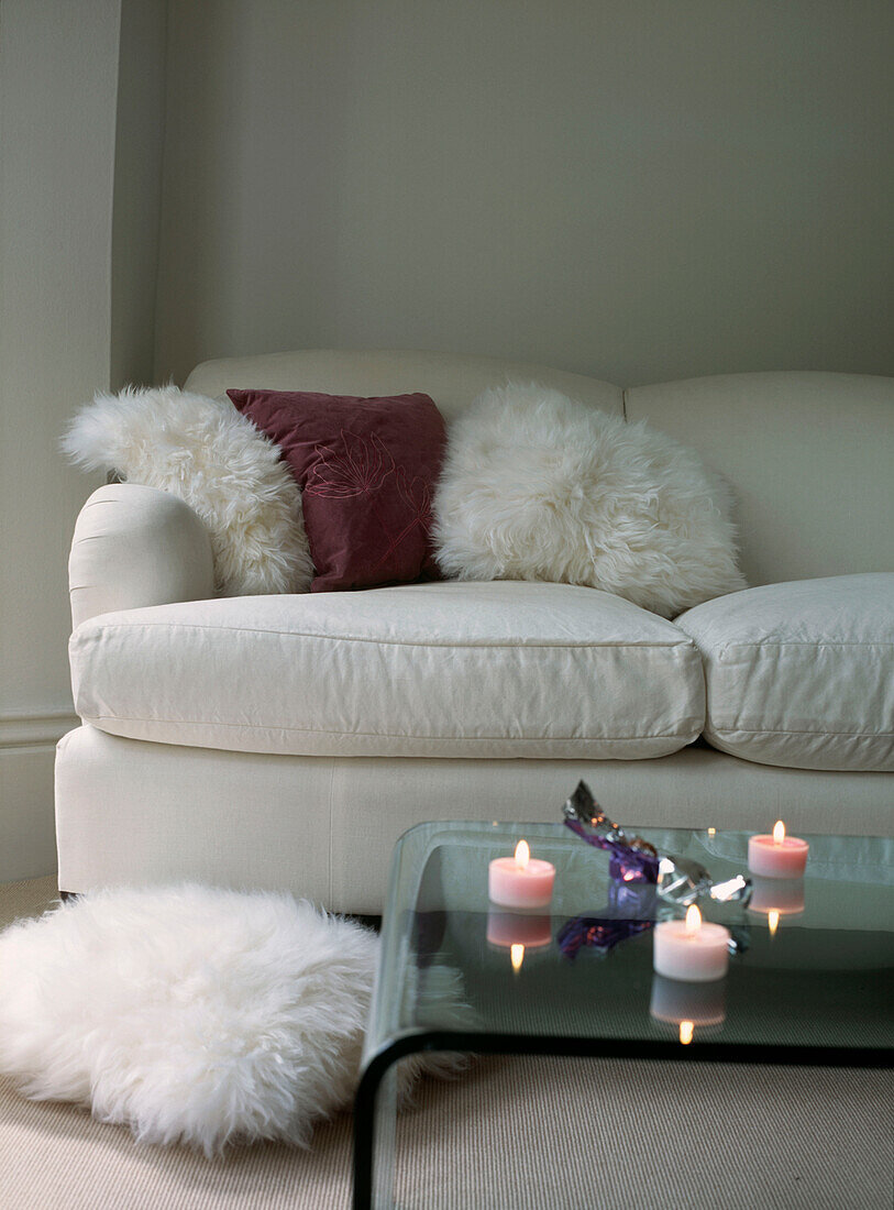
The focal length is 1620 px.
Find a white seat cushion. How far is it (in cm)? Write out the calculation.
Location: (395, 674)
Edges: (75, 669), (699, 679)
Apparent size = sqrt((699 - 75)^2 + (679 - 669)^2) = 624 px
Real size ≈ 78.4 cm
Distance = focal length * real size / apparent size = 1620 * 78.4 / 624 = 203.5 cm
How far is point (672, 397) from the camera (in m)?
2.840
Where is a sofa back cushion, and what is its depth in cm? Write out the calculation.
Location: (395, 377)
Edges: (195, 371), (619, 388)
Apparent size = sqrt((619 - 195)^2 + (388 - 371)^2) = 424 px
Real size ≈ 72.9 cm
Distance = focal length * real size / apparent size = 1620 * 72.9 / 424 = 278.5 cm
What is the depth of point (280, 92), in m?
3.102
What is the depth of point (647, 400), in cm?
284.9
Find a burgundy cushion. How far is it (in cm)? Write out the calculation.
Location: (357, 481)
Edges: (309, 391), (410, 580)
Apparent size = sqrt((410 - 309)^2 + (580 - 391)^2) = 214 px
Real size ≈ 32.8 cm
Distance = focal length * real size / apparent size = 1620 * 32.8 / 214 = 248.3 cm
